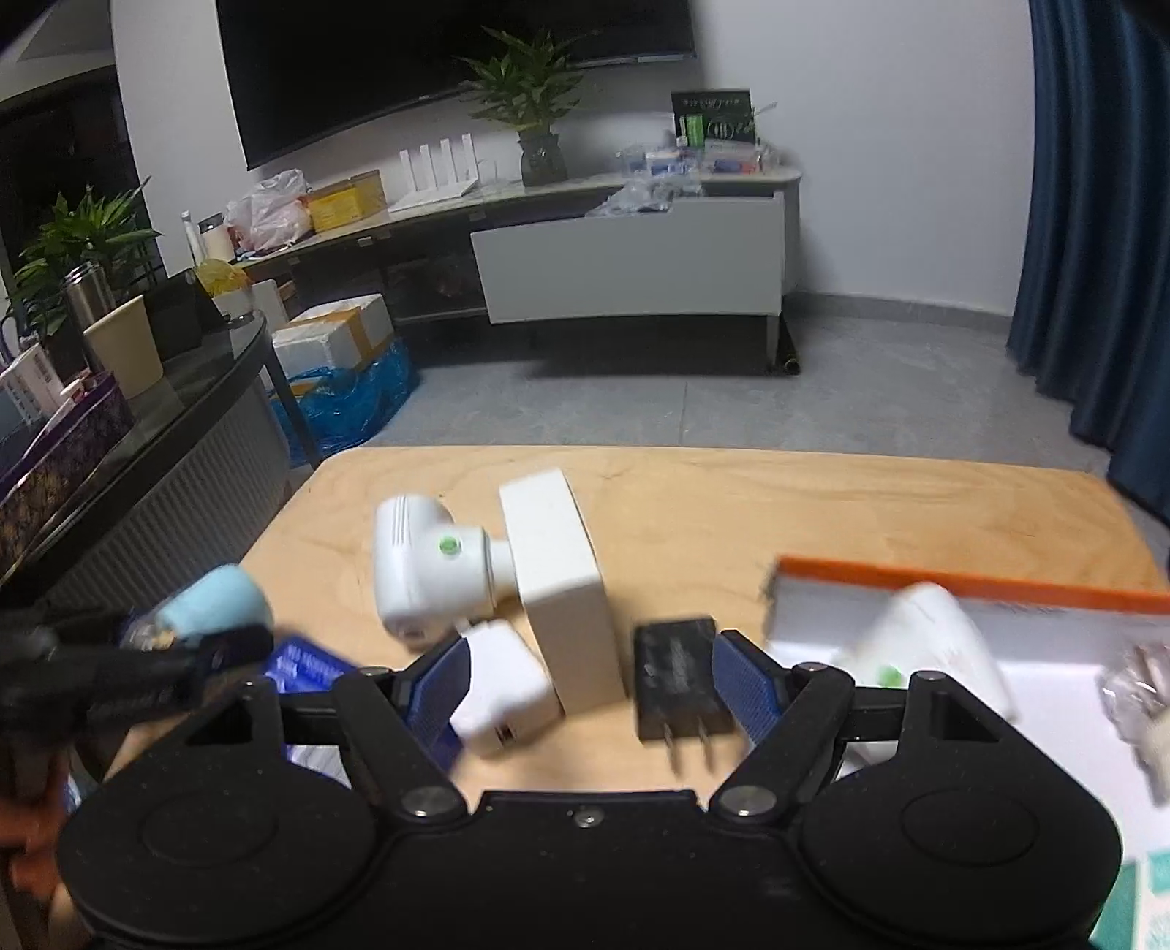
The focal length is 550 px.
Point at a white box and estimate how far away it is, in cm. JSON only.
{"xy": [567, 593], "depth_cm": 15.4}
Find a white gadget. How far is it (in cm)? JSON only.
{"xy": [421, 567], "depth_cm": 21.1}
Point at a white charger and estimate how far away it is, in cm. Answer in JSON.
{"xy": [502, 695], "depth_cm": 17.9}
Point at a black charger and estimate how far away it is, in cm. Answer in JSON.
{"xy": [677, 677], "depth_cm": 18.3}
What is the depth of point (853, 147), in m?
0.98
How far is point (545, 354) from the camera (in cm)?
129.6
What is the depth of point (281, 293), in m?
1.12
